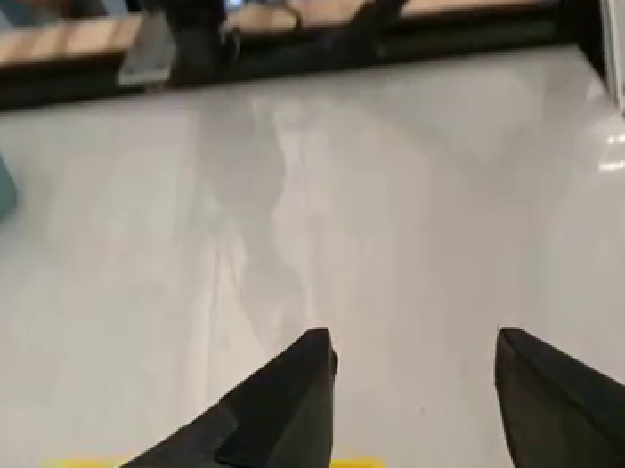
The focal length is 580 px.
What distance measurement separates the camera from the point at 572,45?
56.1cm

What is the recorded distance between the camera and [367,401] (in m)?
0.322

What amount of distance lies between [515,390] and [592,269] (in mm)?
311

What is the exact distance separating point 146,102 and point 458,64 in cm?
30.9

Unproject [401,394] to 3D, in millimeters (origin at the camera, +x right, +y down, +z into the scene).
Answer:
(51, 91, 321)

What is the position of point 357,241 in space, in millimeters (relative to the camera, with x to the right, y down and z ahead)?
(33, 5, 413)

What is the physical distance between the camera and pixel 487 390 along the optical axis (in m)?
0.315

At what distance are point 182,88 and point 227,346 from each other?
322mm

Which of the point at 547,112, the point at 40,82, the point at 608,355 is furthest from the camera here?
the point at 40,82

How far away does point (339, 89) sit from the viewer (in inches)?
21.98

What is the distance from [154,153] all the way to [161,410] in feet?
0.847

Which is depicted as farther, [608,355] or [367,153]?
[367,153]

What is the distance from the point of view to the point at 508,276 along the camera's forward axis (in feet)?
1.212

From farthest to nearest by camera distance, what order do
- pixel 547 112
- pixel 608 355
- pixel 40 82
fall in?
pixel 40 82 → pixel 547 112 → pixel 608 355

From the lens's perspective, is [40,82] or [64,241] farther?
[40,82]

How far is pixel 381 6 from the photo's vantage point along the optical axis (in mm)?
535

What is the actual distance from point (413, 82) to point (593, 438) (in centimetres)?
51.9

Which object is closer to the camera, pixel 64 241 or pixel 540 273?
pixel 540 273

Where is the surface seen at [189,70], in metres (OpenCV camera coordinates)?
(-0.117, -0.158, 0.575)

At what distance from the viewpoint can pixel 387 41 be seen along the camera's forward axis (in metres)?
0.584

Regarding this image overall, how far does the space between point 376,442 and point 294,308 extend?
107 mm

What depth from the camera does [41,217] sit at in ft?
1.580

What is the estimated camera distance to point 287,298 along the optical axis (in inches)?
15.12
